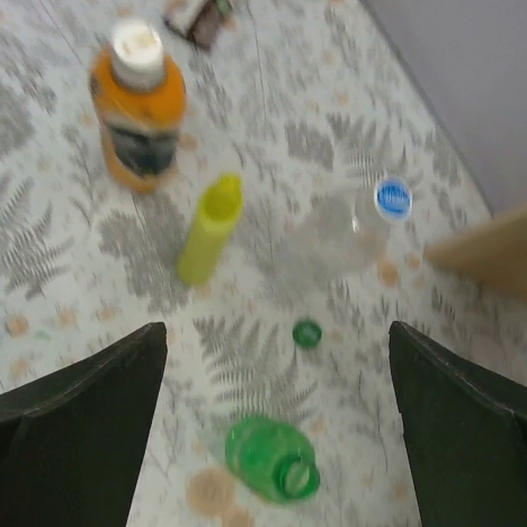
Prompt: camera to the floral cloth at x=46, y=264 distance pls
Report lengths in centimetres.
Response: 42.1 cm

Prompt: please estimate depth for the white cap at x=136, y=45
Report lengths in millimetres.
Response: 277 mm

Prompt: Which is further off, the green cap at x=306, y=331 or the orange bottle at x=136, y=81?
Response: The green cap

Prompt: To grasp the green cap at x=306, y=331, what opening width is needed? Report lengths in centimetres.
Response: 3.0 cm

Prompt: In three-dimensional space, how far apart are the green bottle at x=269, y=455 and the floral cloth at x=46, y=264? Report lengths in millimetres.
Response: 277 mm

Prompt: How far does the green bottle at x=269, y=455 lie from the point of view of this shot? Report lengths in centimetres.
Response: 32.6 cm

